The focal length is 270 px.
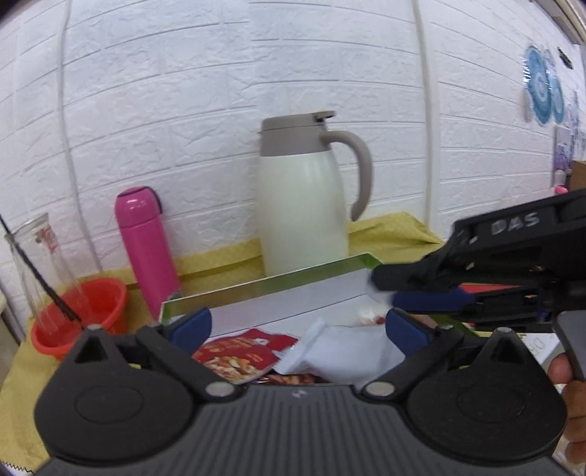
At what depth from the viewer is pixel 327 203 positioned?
33.7 centimetres

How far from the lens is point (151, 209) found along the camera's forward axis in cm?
30.6

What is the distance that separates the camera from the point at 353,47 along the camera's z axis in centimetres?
37.8

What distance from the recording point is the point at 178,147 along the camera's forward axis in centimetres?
35.7

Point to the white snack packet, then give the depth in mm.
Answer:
(341, 353), 205 mm

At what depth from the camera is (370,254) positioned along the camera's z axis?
1.168 feet

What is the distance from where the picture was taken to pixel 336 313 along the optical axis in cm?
35.6

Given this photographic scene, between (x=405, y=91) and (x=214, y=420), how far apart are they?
555 mm

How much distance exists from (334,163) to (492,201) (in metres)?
0.59

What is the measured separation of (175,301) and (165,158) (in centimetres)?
21.1

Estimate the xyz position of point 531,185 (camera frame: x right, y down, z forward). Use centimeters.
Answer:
(82.1, -20.6, 70.4)

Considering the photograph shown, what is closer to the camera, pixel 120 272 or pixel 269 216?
pixel 269 216

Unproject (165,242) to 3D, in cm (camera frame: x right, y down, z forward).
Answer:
(-18.4, -0.1, 33.6)

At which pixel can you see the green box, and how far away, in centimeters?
(271, 289), 32.8 centimeters

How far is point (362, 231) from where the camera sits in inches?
19.09

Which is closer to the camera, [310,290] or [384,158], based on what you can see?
[310,290]

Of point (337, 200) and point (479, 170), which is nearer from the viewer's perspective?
point (337, 200)

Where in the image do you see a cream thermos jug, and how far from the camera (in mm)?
[302,205], 331 mm

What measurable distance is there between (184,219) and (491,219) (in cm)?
40.4

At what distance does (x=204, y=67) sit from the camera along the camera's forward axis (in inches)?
12.73
